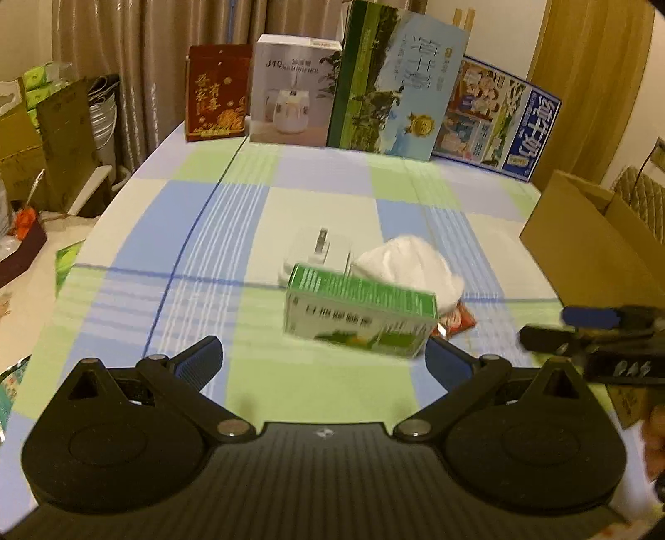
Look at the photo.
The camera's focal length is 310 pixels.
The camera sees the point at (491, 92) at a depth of 46.9 centimeters.
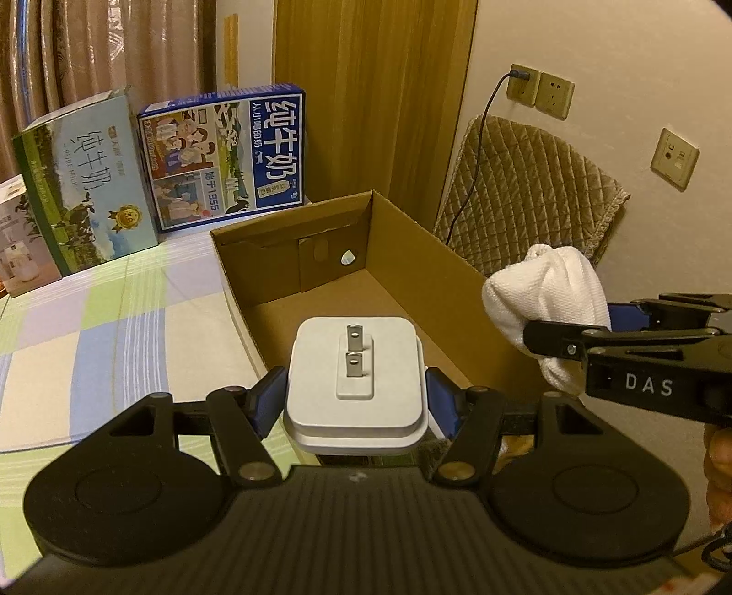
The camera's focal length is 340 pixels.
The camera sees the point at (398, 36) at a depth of 58.2 centimeters.
